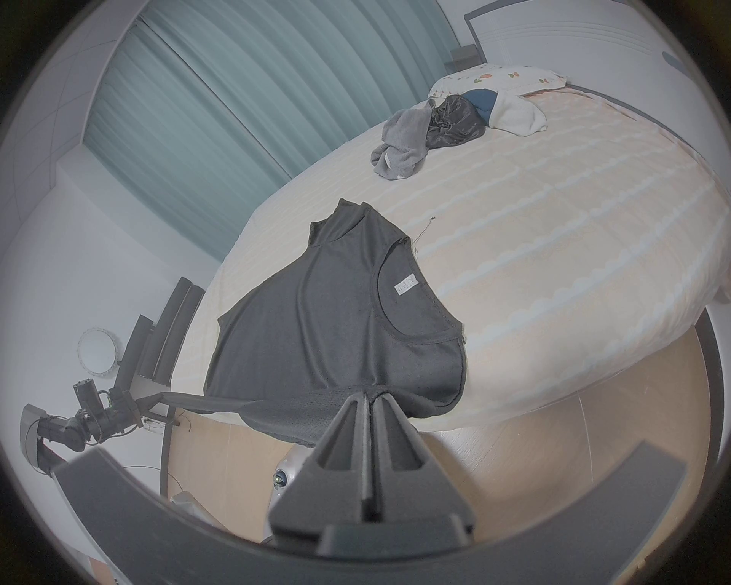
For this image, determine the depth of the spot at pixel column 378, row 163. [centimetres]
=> 47.1 cm.
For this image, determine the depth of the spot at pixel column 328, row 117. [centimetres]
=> 114.6 cm.
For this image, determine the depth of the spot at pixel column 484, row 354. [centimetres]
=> 17.7 cm.
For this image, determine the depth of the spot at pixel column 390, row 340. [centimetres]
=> 23.8 cm.
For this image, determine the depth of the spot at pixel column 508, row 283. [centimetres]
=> 19.5 cm.
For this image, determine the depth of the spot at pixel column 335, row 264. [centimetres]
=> 37.9 cm.
